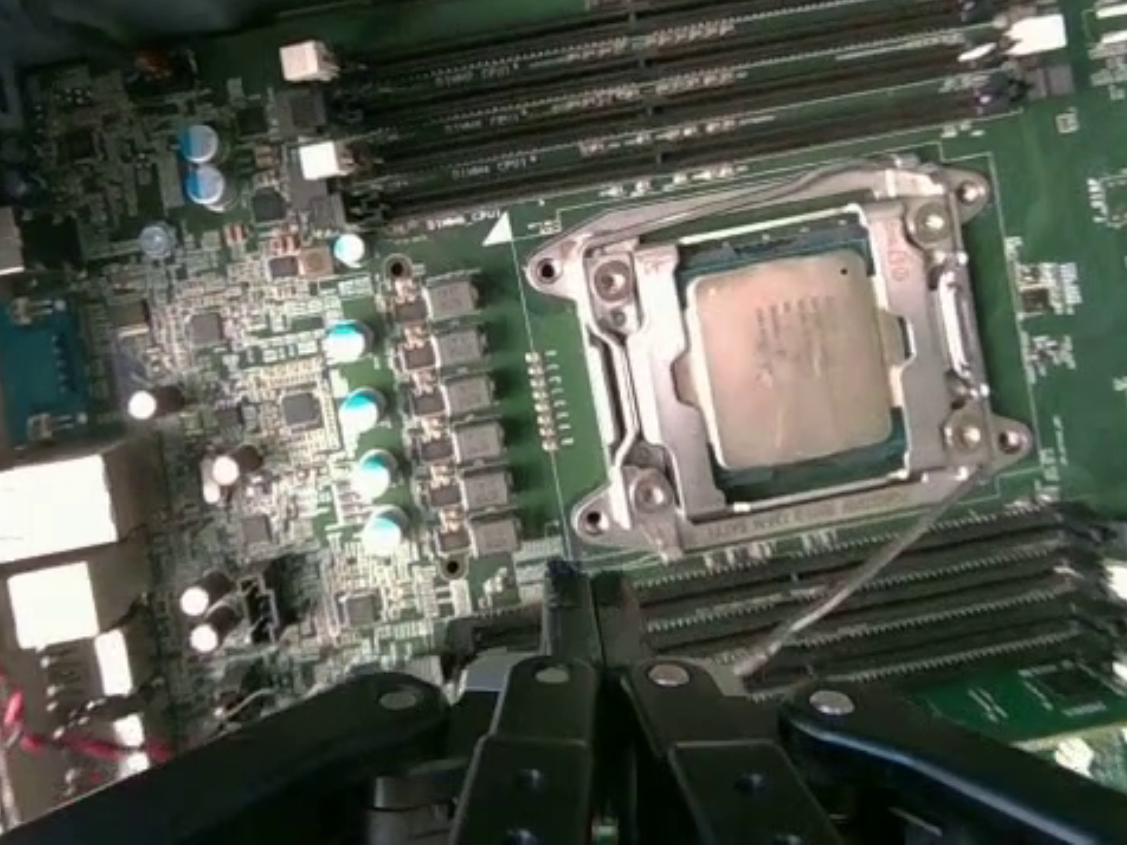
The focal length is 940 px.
### To slide the cpu at [794, 360] away from the centre of the photo, which side of it should I push, left or right?
left

### If a hook dragged the cpu at [794, 360] horizontally until it lined up with the picture's centre, would it move right or left?
left

